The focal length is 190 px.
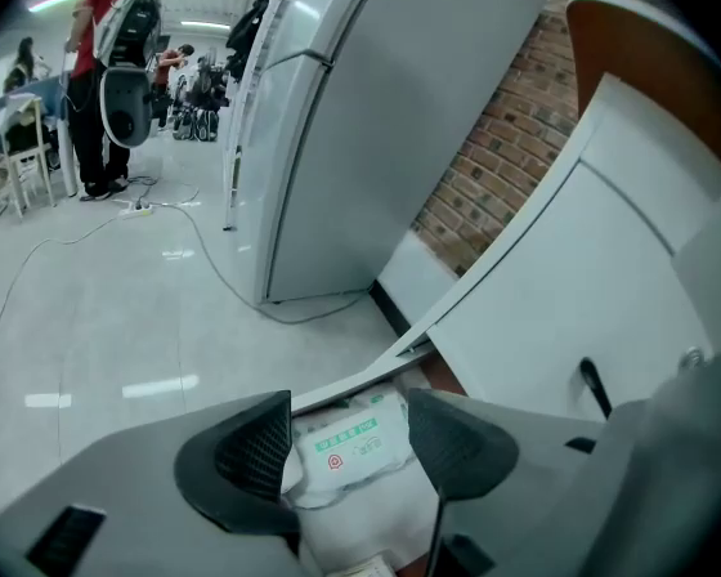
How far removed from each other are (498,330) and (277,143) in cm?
45.8

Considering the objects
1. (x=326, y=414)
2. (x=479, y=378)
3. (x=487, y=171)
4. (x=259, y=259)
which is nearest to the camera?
(x=479, y=378)

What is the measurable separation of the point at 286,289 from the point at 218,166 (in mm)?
1658

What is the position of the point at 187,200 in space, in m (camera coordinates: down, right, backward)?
(-0.552, -1.037, -0.880)

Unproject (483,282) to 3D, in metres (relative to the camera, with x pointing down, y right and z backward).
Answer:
(-0.006, 0.103, -0.150)

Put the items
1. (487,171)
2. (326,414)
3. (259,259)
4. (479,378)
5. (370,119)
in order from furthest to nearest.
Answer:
(487,171)
(259,259)
(370,119)
(326,414)
(479,378)

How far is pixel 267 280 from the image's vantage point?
0.565m

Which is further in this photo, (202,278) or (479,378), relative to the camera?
(202,278)

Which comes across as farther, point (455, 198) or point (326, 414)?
point (455, 198)

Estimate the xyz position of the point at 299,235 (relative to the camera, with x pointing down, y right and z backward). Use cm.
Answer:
(-14.6, -16.4, -50.5)

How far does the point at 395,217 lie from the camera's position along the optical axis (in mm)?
672

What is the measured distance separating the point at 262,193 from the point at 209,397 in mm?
549

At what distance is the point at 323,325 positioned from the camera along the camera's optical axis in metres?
0.723

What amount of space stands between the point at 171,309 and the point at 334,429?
2.220 ft

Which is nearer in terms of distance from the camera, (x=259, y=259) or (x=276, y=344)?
(x=259, y=259)

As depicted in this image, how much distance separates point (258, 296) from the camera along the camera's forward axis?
0.594 meters

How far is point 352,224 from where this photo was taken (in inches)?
23.08

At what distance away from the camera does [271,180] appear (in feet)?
1.201

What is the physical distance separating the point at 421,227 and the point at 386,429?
2.404 ft

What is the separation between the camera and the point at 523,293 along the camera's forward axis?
128 mm

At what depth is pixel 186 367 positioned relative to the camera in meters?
0.409

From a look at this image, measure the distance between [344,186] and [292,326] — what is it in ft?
1.599

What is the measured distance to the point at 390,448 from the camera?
0.645 ft
